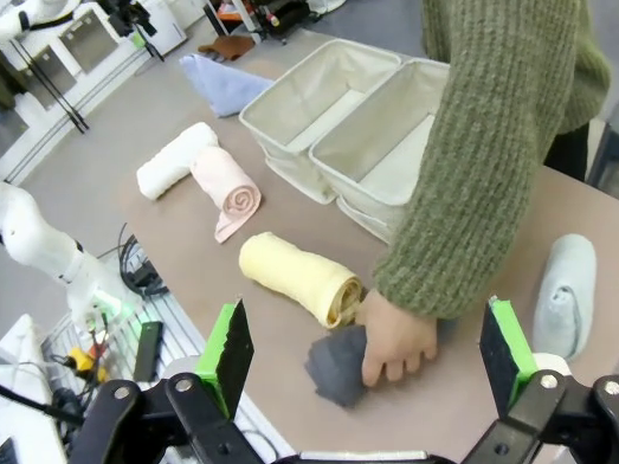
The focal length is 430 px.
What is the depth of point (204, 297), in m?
0.74
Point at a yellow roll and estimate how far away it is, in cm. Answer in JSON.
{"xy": [328, 290], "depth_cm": 57.3}
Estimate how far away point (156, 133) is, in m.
2.92
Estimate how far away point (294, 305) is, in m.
0.68
